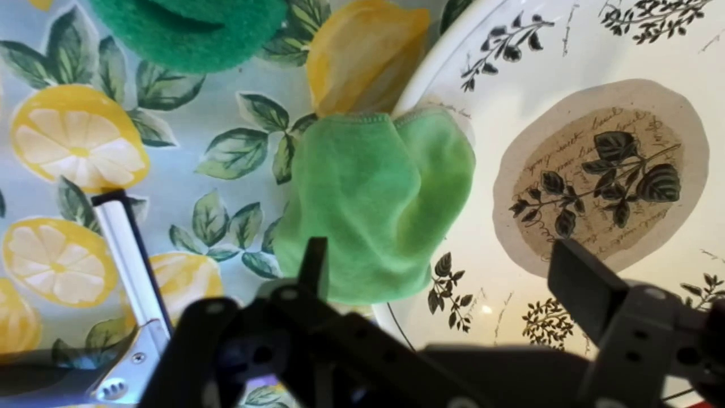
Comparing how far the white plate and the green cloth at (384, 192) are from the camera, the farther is the white plate.
